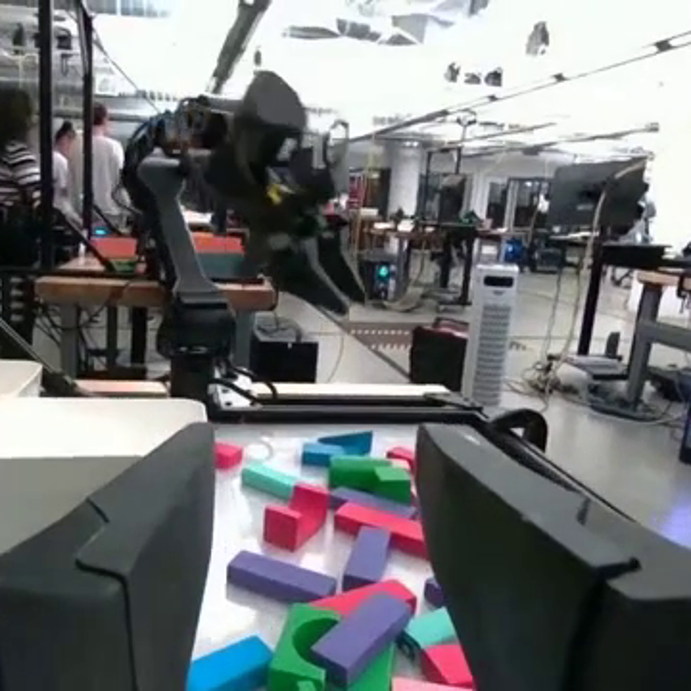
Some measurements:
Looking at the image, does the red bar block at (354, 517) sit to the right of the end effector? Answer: Yep
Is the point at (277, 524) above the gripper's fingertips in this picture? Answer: Nope
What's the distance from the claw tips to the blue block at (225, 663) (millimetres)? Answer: 292 millimetres
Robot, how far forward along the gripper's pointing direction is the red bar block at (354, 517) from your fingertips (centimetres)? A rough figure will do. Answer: 35 centimetres
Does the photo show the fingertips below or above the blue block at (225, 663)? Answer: Above
